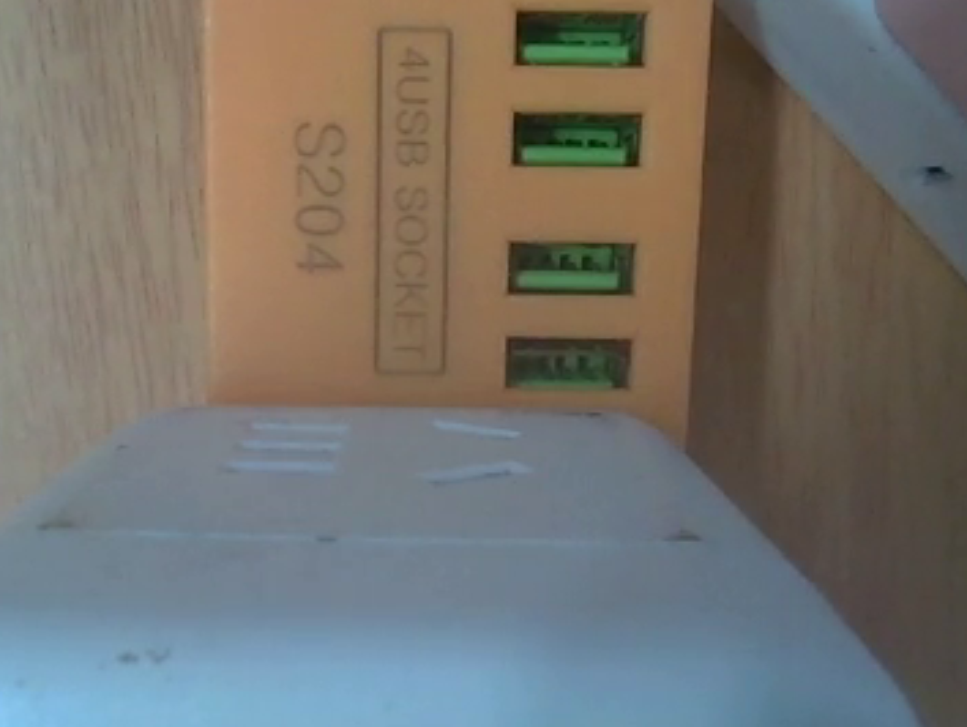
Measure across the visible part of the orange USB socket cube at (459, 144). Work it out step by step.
True span ≈ 4.5 cm
Opposite edges: (208, 129), (701, 159)
Apparent span = √((701 − 208)² + (159 − 129)²) = 494 px
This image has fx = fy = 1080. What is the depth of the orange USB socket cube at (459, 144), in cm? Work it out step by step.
Depth = focal length × true span / apparent span = 1080 × 4.5 / 494 = 9.8 cm
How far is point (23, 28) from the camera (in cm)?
12.2
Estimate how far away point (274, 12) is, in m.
0.094
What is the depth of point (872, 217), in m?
0.125
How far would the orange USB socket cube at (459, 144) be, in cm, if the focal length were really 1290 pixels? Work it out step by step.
Depth = focal length × true span / apparent span = 1290 × 4.5 / 494 = 11.8 cm
